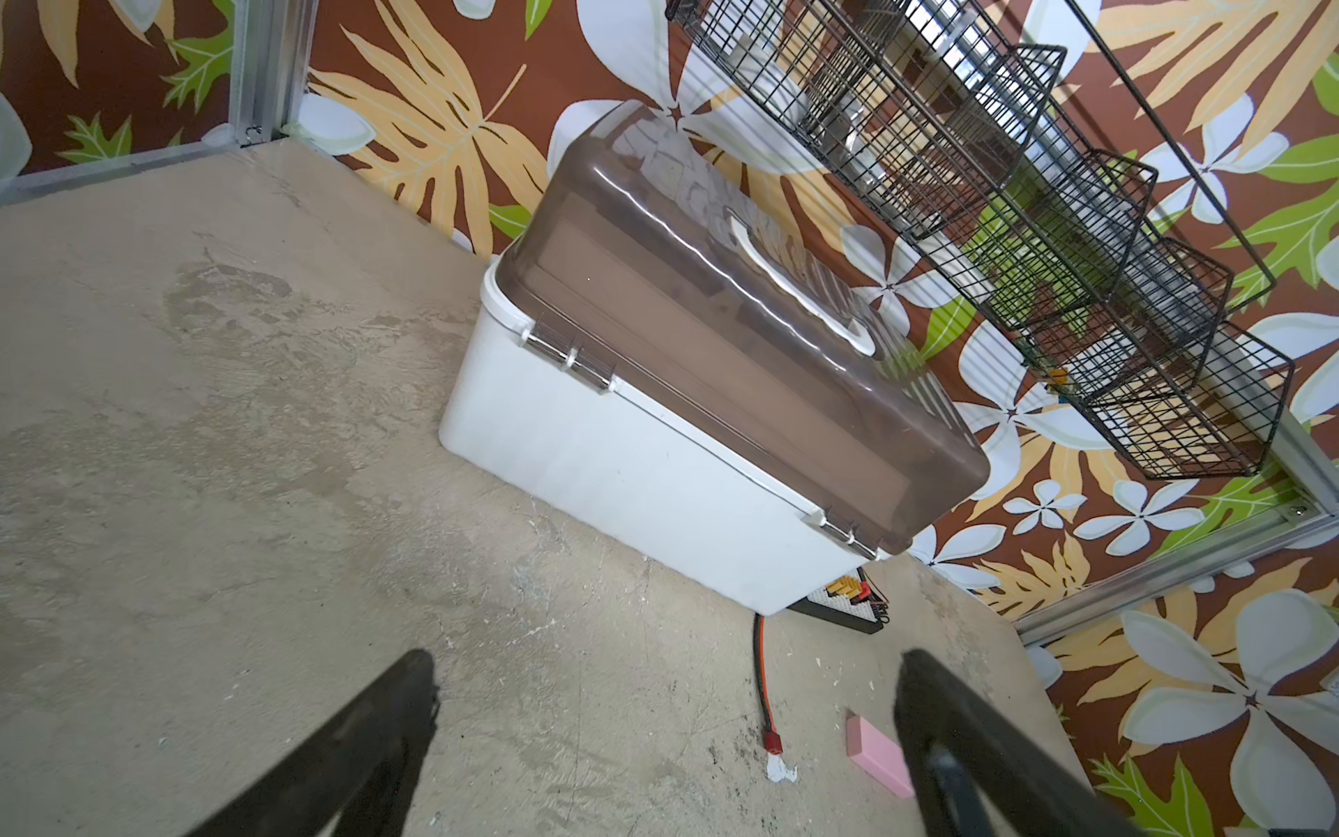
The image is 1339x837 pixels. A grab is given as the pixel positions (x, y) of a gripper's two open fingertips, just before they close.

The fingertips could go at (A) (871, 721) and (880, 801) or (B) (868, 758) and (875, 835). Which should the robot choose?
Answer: A

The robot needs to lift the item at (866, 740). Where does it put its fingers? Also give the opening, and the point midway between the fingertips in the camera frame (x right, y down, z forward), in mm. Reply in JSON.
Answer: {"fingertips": [[865, 709], [873, 805]], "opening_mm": 72, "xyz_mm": [170, 266, 392]}

